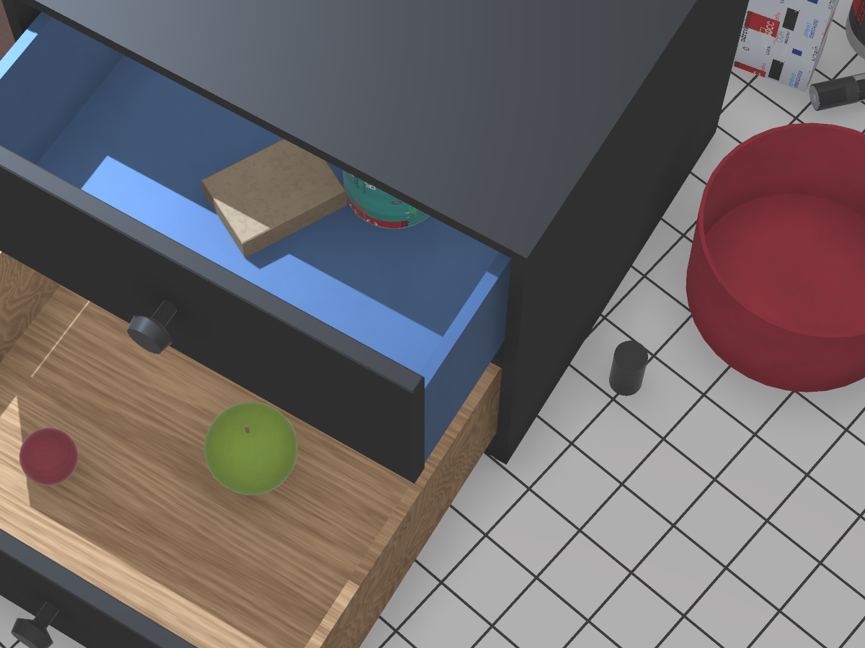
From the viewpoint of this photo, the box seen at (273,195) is 1.26 metres away.
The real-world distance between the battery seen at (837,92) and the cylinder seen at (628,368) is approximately 0.30 metres.
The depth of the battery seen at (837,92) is 1.49 metres.
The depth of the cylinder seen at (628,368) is 1.36 metres.
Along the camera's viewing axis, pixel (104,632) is 1.22 metres out.
